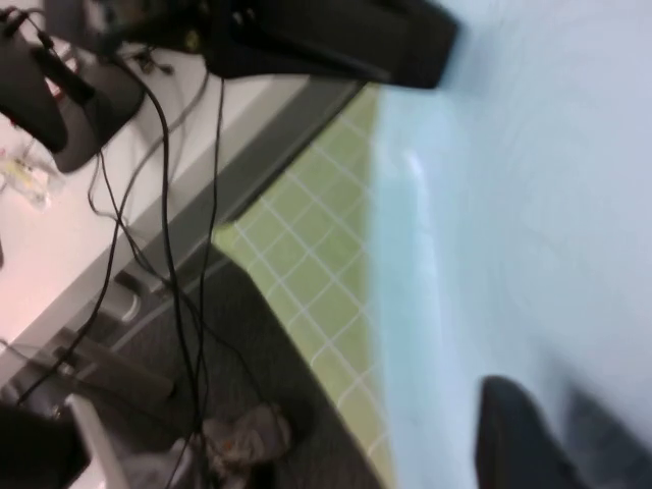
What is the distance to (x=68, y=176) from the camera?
33.94 inches

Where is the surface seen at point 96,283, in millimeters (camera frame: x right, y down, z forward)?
(-272, 31, 742)

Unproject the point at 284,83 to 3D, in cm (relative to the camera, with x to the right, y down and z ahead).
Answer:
(-4.4, -19.7, 69.7)

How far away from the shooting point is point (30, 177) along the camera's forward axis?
917mm

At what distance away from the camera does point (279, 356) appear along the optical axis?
1.500 metres

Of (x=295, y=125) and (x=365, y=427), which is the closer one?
(x=365, y=427)

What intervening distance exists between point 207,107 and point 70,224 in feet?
0.776

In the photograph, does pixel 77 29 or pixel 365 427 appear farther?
pixel 365 427

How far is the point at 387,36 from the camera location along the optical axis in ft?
0.593

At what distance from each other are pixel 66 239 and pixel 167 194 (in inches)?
6.73

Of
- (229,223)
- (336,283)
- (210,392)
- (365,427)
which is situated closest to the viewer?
(365,427)

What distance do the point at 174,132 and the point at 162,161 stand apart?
0.136 ft

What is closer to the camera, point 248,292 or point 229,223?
point 229,223

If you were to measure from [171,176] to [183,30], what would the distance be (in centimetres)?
54.0

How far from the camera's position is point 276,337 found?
153.3cm

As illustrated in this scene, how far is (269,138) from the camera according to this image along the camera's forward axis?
0.726 metres

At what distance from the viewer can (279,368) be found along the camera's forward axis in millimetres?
1481

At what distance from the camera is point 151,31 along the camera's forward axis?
183 mm

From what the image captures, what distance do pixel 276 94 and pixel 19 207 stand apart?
1.483 ft

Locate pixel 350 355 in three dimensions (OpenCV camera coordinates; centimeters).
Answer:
(2.1, 7.6, 48.7)

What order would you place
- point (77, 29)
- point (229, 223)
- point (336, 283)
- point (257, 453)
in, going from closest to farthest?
point (77, 29)
point (336, 283)
point (229, 223)
point (257, 453)

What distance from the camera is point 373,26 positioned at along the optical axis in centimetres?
18.0

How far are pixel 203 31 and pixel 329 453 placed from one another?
1.210 meters
